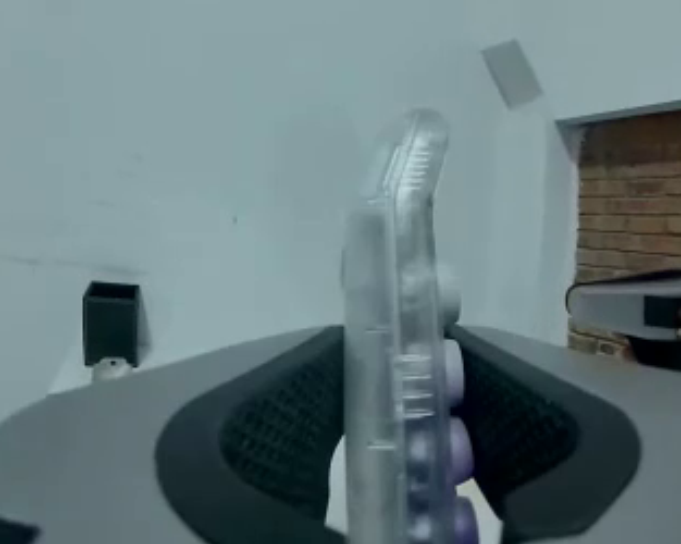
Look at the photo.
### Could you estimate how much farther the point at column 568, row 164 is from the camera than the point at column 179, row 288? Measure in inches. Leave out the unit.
12.0

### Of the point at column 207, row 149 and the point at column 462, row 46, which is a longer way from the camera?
point at column 462, row 46

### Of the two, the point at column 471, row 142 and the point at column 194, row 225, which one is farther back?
point at column 471, row 142

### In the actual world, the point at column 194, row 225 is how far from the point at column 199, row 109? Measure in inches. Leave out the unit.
9.0

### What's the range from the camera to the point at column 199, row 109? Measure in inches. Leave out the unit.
23.1

